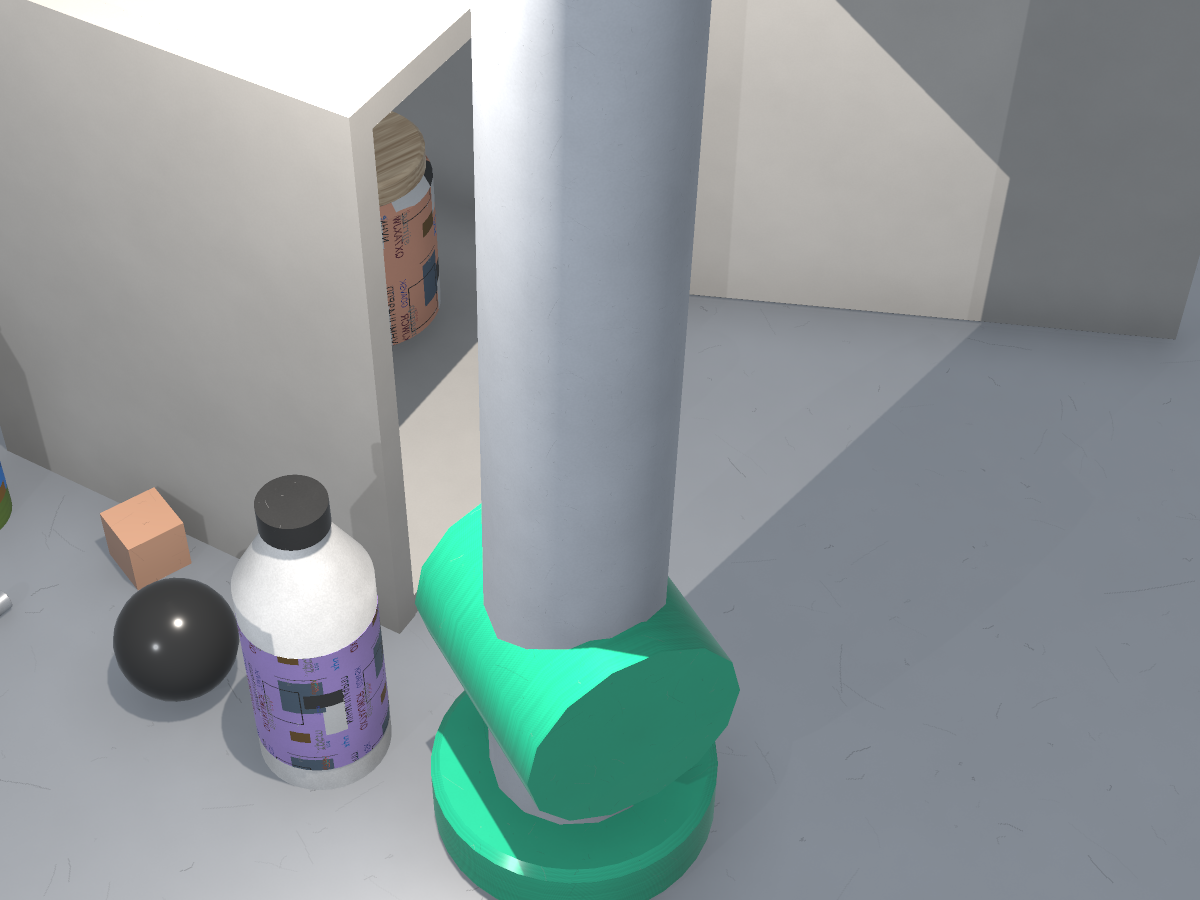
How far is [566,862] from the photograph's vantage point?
838 mm

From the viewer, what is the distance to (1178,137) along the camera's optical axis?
1.020m

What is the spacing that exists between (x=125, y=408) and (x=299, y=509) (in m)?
0.192

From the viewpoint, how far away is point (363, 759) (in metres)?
0.900

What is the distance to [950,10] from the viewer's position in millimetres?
985

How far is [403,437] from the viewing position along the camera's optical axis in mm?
1041

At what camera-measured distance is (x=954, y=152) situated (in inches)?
41.13

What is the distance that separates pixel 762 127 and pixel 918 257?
4.67 inches

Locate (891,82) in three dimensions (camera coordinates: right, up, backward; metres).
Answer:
(0.147, 0.186, -1.019)

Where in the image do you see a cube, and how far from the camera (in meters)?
(146, 538), 0.969 meters

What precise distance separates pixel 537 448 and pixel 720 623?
300 millimetres

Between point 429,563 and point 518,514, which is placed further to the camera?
point 429,563

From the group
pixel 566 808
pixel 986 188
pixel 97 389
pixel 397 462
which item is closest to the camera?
pixel 566 808

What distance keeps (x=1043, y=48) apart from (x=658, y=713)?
41.3cm

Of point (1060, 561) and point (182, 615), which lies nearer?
point (182, 615)

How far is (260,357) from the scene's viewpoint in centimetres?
87.9

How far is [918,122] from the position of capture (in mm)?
1034

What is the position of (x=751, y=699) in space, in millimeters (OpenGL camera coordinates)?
(71, -116, -941)
